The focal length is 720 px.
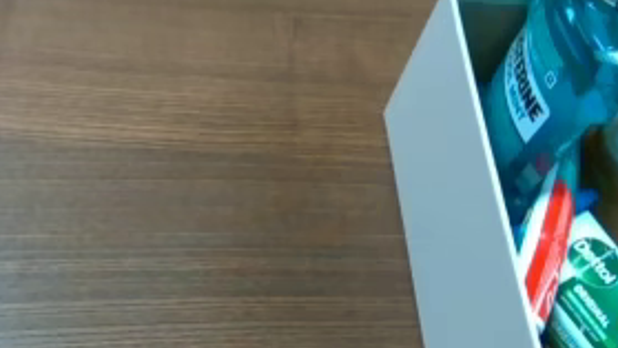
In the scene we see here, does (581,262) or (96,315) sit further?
(581,262)

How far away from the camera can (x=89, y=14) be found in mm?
417

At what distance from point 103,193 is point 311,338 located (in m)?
0.126

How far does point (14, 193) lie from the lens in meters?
0.347

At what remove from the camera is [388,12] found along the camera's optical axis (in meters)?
0.461

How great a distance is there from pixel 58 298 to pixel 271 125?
0.147m

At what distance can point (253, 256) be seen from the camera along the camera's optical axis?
0.354 metres

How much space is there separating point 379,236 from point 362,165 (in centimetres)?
4.4

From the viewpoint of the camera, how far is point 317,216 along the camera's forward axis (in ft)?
1.225

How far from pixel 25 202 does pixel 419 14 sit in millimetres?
265

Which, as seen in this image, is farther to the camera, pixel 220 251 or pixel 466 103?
pixel 220 251

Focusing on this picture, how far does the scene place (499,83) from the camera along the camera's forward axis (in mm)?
347

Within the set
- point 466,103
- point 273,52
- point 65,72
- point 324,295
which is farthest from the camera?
point 273,52

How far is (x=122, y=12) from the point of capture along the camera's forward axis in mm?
421

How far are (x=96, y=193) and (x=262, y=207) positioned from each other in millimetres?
84

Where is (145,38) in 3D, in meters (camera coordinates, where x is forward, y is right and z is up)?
(0.414, -0.094, 0.077)

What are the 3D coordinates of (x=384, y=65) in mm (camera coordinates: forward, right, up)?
(437, 44, 64)

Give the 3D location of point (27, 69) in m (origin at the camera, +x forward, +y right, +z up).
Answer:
(0.388, -0.153, 0.056)

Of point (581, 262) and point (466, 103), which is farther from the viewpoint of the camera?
point (581, 262)

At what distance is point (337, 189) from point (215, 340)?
0.106 m

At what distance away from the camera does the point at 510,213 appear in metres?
0.363

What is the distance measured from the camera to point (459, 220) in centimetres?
30.4

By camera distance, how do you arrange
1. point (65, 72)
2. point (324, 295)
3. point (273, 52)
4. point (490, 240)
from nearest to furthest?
point (490, 240) < point (324, 295) < point (65, 72) < point (273, 52)
